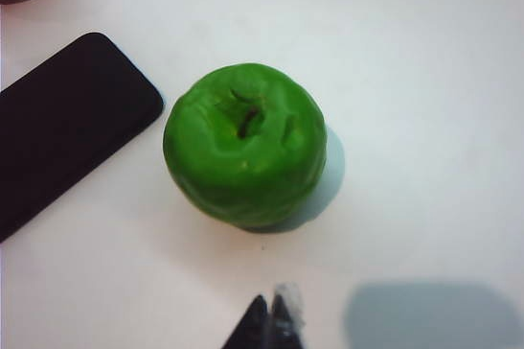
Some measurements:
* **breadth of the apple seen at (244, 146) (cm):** 8
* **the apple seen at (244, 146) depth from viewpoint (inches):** 8
